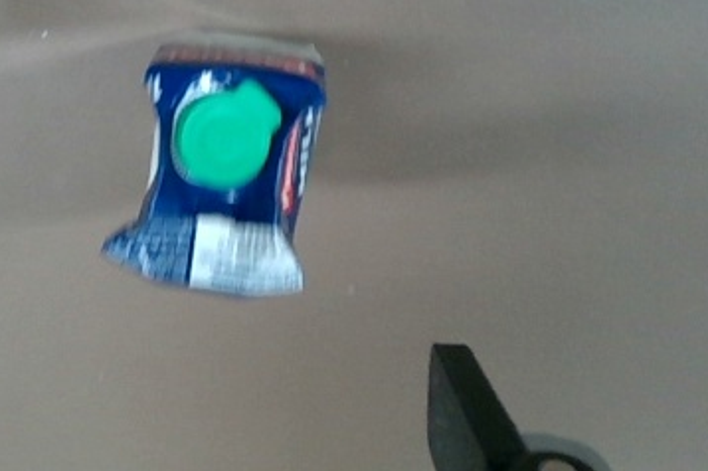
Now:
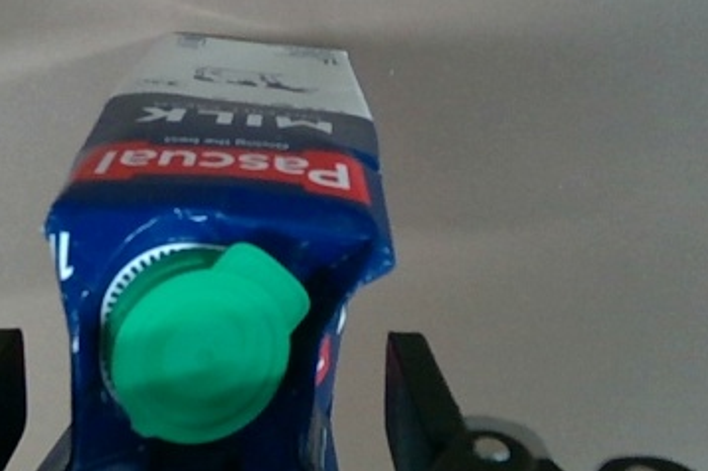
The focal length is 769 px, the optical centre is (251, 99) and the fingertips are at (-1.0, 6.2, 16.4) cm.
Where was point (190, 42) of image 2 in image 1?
[205, 32]
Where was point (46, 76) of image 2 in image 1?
[97, 54]
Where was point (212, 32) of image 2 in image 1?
[219, 27]
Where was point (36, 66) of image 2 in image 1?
[91, 47]
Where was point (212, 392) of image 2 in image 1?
[230, 158]
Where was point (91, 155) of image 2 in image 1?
[164, 53]
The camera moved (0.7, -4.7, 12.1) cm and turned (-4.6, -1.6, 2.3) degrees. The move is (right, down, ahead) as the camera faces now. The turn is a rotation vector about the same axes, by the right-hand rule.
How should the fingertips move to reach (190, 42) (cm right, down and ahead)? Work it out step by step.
Match in image 1: (205, 32)
Lens distortion: small
Corrected for the turn = (205, 32) rotated by (4.6, 1.6, -2.3) degrees = (222, -29)
Disparity in y = -29 − 42 = -71 px
Pixels from centre = -29 − 99 = -128 px
Depth = (focal length × move down − pixels from centre × move ahead) ÷ disparity = (769 × (-4.7) − (-128) × 12.1) ÷ (-71) = (-3614.3 − (-1548.8)) ÷ (-71) = -2065.5 ÷ (-71) = 29.1 cm
Right of the camera = (x − centre x) × depth ÷ focal length = (190 − 251) × 29.1 ÷ 769 = -2.3 cm
Down from the camera = (y − centre y) × depth ÷ focal length = (42 − 99) × 29.1 ÷ 769 = -2.2 cm
Offset = (right, down, depth) − fingertips = (-2.3, -2.2, 29.1) − (-1.0, 6.2, 16.4) = (-1.3, -8.4, 12.7) cm
Between the fingers? no
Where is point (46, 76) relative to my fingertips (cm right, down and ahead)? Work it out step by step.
Match in image 1: (97, 54)
Lens distortion: small
Corrected for the turn = (97, 54) rotated by (4.6, 1.6, -2.3) degrees = (115, -2)
Disparity in y = -2 − 76 = -78 px
Pixels from centre = -2 − 99 = -101 px
Depth = (focal length × move down − pixels from centre × move ahead) ÷ disparity = (769 × (-4.7) − (-101) × 12.1) ÷ (-78) = (-3614.3 − (-1222.1)) ÷ (-78) = -2392.2 ÷ (-78) = 30.7 cm
Right of the camera = (x − centre x) × depth ÷ focal length = (46 − 251) × 30.7 ÷ 769 = -8.2 cm
Down from the camera = (y − centre y) × depth ÷ focal length = (76 − 99) × 30.7 ÷ 769 = -0.9 cm
Offset = (right, down, depth) − fingertips = (-8.2, -0.9, 30.7) − (-1.0, 6.2, 16.4) = (-7.2, -7.1, 14.3) cm
Between the fingers? no
